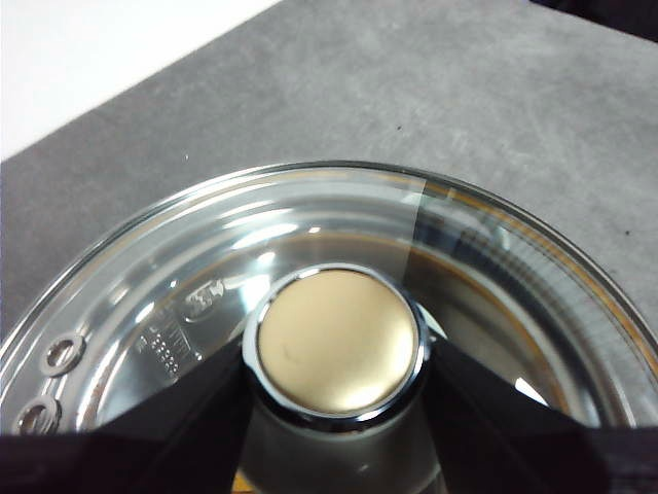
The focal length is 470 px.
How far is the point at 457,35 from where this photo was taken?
2.082 feet

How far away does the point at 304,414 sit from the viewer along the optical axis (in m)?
0.09

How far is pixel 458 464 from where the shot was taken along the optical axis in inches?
3.85

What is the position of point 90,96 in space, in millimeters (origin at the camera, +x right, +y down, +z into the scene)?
(-270, -167, 517)

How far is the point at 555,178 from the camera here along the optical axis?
470 millimetres

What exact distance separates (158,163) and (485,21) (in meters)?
0.49

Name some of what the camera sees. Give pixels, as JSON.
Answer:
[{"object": "glass", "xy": [492, 268]}]

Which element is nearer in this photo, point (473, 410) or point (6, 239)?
point (473, 410)

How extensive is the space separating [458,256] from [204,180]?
0.32m

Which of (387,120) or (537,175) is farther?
(387,120)

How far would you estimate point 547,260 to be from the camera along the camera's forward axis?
17.9 centimetres

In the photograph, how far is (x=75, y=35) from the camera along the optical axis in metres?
0.47

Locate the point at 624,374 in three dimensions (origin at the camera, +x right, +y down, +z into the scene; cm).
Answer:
(9.4, 4.1, 15.3)

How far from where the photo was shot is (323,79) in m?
0.57

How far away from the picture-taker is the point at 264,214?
0.21m

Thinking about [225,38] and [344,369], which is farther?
[225,38]

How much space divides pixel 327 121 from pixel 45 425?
1.388 feet

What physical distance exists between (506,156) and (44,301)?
0.44 m
